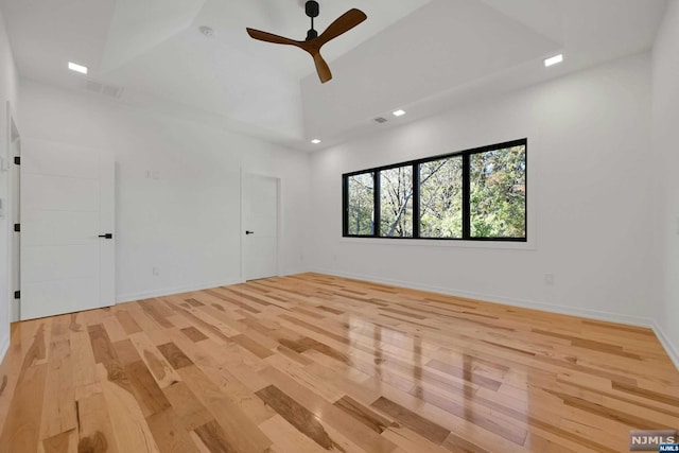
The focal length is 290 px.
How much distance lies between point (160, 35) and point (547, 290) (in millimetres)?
5471

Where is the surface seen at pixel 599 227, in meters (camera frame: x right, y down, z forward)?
(2.89, 0.01, 3.22)

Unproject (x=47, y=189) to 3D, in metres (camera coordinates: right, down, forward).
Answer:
(-3.47, -0.44, 3.45)

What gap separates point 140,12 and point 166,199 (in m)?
2.55

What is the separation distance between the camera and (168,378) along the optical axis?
201 centimetres

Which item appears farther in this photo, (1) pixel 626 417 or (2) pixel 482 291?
(2) pixel 482 291

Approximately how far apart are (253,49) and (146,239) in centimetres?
315

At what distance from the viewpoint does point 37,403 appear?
1720 mm

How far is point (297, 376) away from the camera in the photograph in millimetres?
2039

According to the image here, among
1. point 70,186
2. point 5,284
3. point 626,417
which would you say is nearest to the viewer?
point 626,417

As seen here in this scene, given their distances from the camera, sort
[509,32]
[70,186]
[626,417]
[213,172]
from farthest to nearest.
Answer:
[213,172], [70,186], [509,32], [626,417]

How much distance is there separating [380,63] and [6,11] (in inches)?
145

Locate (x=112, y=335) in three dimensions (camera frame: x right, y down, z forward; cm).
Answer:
(-219, 106, 280)

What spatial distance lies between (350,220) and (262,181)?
1.99 m

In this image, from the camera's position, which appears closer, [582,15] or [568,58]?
[582,15]

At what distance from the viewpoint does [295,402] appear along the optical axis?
1.73 metres

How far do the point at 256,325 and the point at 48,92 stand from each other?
12.7ft

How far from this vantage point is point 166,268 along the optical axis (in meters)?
4.52

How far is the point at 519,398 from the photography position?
1.77 m

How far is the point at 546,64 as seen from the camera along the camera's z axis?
3.18 metres

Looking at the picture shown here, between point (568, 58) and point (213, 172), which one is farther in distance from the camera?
point (213, 172)

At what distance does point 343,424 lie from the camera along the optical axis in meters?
1.54

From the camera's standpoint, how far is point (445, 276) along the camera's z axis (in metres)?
4.49
